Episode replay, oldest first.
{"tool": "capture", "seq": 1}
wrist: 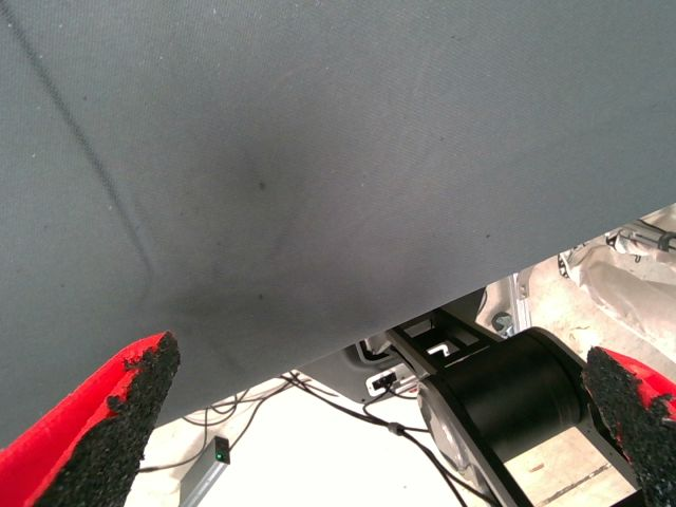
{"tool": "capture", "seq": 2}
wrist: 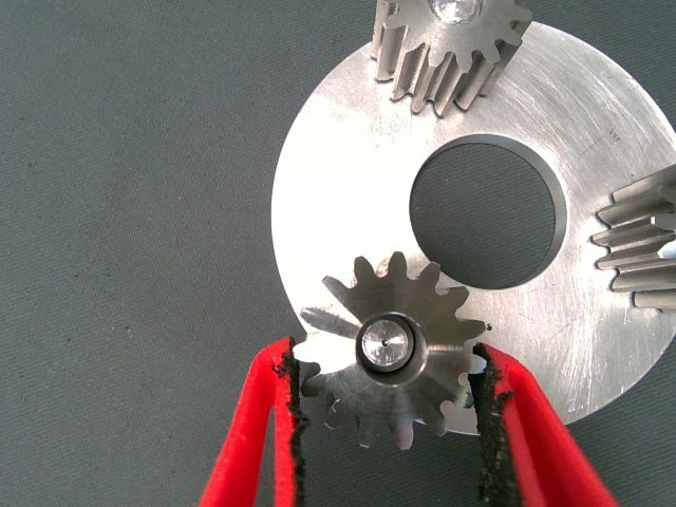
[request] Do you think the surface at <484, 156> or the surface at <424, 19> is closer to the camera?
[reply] surface at <424, 19>
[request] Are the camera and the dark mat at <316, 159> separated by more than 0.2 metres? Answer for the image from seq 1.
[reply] no
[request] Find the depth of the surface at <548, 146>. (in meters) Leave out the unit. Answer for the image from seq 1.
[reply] 0.180
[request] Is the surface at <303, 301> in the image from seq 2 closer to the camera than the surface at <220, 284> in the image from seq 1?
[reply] yes
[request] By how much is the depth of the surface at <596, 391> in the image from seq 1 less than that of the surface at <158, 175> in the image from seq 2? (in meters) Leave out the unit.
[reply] 0.042
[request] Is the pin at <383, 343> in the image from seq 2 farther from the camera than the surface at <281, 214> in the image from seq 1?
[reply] no
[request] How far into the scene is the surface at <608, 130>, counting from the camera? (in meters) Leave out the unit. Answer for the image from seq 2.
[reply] 0.134
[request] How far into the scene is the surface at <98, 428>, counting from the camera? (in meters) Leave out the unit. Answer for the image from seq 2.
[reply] 0.125
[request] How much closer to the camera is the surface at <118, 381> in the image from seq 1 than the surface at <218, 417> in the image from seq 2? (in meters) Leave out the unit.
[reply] 0.050
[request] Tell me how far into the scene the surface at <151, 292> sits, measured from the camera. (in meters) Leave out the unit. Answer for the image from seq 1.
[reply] 0.153
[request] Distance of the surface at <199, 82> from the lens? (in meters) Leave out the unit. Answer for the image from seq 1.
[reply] 0.131
